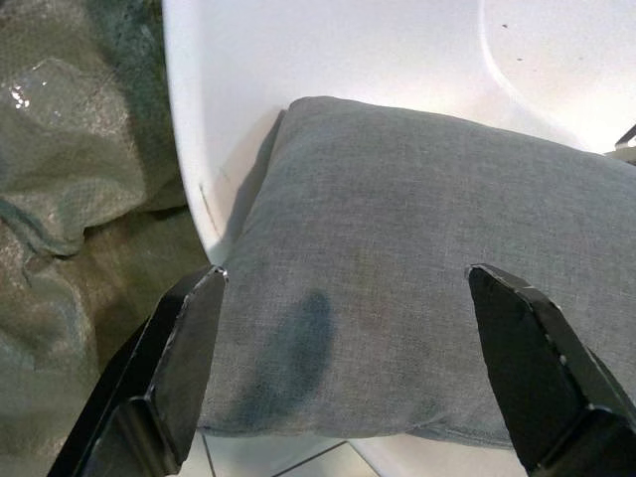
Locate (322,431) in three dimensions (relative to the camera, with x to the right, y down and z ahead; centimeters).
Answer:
(0.1, 8.2, 16.9)

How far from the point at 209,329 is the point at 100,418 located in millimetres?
35

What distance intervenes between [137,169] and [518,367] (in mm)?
269

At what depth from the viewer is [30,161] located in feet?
0.859

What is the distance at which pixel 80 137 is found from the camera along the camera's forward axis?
0.259 metres

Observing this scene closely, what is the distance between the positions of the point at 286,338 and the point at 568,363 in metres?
0.116

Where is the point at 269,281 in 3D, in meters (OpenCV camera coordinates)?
(-0.023, 0.021, 0.183)

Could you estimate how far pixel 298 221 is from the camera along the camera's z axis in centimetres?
20.1

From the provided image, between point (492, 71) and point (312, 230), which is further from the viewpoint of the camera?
point (492, 71)

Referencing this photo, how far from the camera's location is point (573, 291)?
189 mm

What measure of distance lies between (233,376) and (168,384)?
0.329ft

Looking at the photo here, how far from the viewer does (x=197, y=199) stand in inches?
9.37

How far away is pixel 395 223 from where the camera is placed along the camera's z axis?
0.642ft

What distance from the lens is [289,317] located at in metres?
0.174

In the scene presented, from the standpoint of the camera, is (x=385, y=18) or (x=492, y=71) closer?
(x=385, y=18)

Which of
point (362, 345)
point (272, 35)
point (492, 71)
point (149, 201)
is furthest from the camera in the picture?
point (492, 71)

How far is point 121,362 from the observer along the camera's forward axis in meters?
0.073

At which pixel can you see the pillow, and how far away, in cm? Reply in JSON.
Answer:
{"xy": [397, 269], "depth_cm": 18.2}
